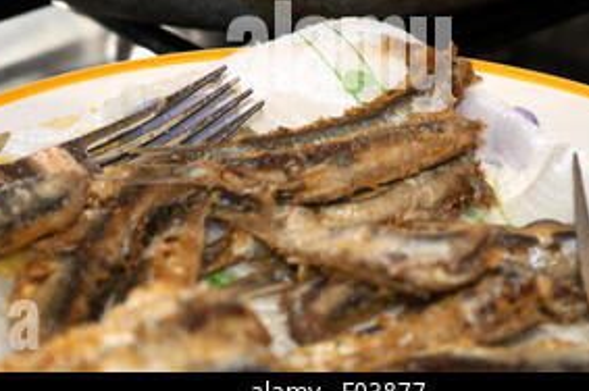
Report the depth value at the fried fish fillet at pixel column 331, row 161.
45.5cm
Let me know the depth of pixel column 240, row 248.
43.9cm
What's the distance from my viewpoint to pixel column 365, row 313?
41.8cm
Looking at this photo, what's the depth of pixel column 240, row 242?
44.0cm
